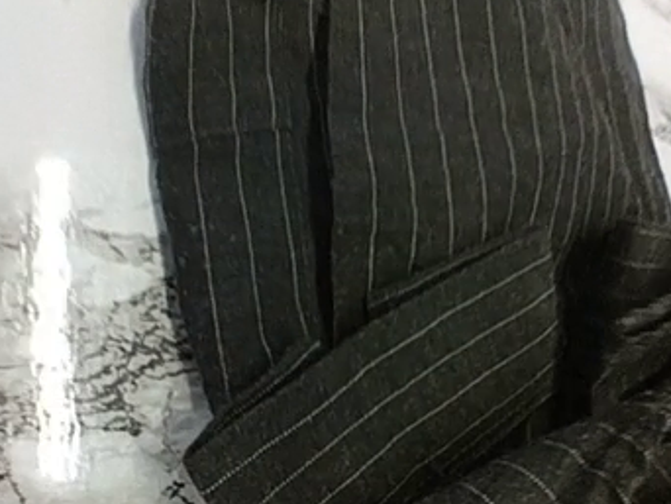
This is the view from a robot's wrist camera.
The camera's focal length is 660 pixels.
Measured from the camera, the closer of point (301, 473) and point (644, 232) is point (301, 473).
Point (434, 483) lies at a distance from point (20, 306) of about 11.5 centimeters.
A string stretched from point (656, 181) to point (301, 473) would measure 22.2 centimeters.
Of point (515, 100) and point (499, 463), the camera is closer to point (499, 463).
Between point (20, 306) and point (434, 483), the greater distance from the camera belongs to point (434, 483).
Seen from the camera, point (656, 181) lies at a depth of 28.1 centimeters.
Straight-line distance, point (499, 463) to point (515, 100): 11.1 centimeters.
